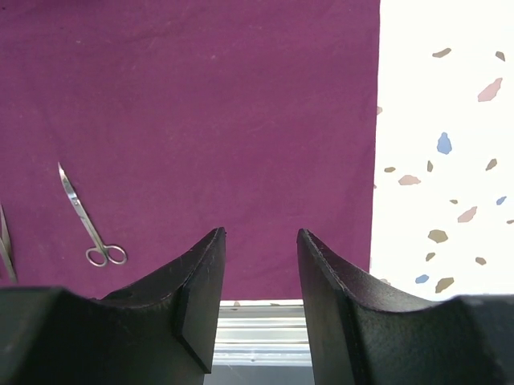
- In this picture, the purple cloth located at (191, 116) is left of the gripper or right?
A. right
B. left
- B
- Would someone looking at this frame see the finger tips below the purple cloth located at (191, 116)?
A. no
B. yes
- B
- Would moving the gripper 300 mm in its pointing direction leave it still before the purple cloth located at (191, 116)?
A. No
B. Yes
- A
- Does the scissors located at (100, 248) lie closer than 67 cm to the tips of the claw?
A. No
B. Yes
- B
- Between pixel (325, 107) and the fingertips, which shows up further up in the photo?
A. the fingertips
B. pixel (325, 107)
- B
